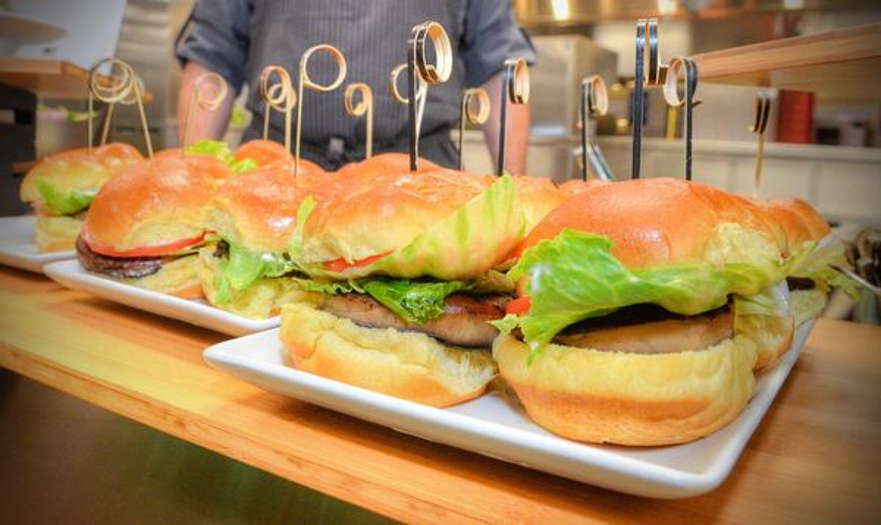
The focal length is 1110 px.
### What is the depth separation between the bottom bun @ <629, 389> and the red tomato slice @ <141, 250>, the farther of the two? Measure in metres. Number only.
0.185

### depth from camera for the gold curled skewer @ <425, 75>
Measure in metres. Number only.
0.405

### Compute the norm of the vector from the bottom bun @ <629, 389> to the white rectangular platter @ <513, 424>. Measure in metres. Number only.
0.045

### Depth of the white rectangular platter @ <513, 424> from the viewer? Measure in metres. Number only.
0.339

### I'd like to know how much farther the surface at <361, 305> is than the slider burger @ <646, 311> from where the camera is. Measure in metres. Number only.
0.049

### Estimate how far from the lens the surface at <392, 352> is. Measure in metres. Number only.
0.355

